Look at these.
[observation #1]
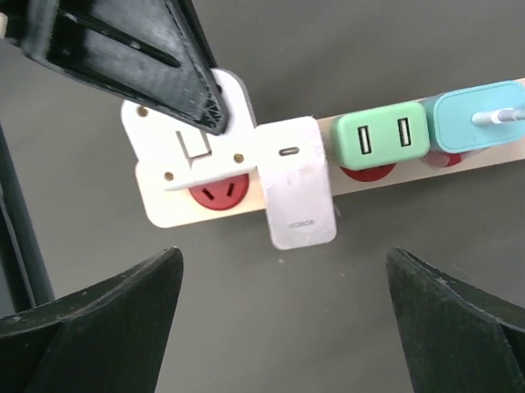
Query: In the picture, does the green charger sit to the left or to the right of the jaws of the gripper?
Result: right
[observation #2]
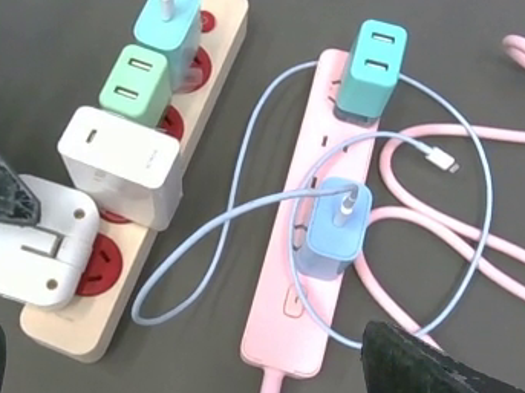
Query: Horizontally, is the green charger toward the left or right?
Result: left
